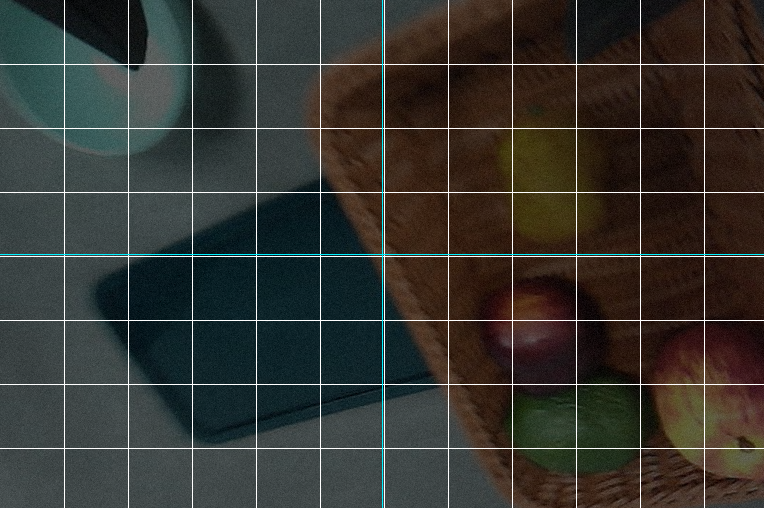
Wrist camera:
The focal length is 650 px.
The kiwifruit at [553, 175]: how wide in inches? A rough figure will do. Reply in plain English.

2 inches or so.

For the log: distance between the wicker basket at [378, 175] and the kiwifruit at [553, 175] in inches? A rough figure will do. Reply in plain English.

That's roughly 4 inches.

